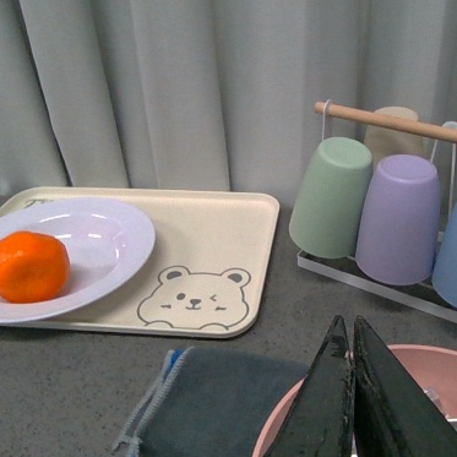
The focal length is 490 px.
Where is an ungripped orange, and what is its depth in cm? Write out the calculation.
Location: (30, 261)
Endpoints: (28, 232), (28, 302)
Size in the image = 302 - 232 = 70 px
Physical size ≈ 7.0 cm
Distance from the camera = focal length * physical size / size in the image = 490 * 7.0 / 70 = 49.0 cm
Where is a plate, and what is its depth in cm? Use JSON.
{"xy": [108, 237], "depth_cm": 61.2}
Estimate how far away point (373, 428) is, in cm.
7.6
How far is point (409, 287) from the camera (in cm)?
52.2
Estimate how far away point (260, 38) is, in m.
0.573
